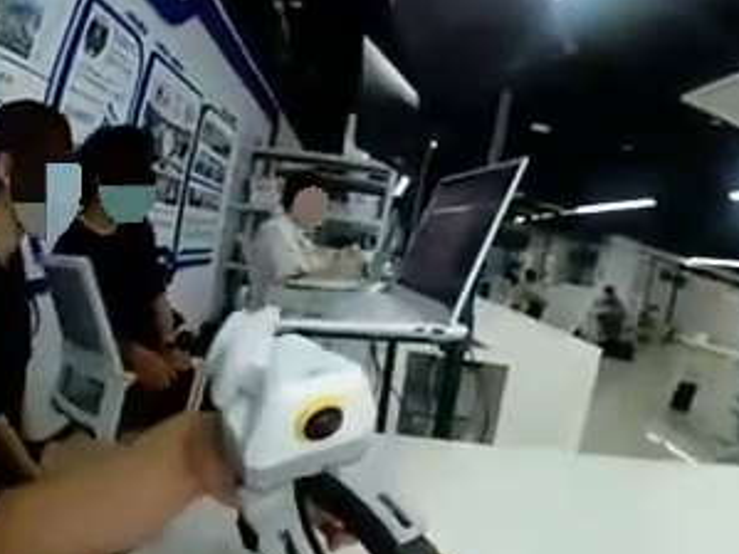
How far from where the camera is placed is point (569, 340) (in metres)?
2.027

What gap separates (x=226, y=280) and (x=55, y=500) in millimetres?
4759

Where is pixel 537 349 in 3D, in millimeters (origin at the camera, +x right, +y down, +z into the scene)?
(669, 283, 2003)

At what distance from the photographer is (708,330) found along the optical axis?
15.001ft

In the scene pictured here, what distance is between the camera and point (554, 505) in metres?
0.486

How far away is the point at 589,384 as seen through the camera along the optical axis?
1.973 m

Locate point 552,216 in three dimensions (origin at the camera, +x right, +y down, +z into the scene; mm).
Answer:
(1907, -696, 5366)

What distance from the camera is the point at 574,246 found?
209.52 inches

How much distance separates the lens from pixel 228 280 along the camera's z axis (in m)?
4.962

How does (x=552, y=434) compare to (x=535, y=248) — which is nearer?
(x=552, y=434)

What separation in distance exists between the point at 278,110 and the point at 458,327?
5389 millimetres

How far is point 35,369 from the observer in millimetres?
1909

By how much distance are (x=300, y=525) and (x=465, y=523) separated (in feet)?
0.853

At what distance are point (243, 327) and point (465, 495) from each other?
347 mm

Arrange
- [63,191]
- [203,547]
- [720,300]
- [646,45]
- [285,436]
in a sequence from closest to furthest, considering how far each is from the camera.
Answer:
[285,436] → [203,547] → [63,191] → [646,45] → [720,300]

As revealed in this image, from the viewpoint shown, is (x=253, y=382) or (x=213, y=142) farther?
(x=213, y=142)

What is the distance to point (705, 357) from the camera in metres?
4.160

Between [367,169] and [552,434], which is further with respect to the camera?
[367,169]

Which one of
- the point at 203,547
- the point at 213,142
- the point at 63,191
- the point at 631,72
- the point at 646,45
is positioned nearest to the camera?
the point at 203,547

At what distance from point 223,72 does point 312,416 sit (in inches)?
155.87

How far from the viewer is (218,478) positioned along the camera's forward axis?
306mm

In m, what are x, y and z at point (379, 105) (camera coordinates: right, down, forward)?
(0.010, -0.507, 1.492)

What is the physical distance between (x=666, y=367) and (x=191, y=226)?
450.1 centimetres
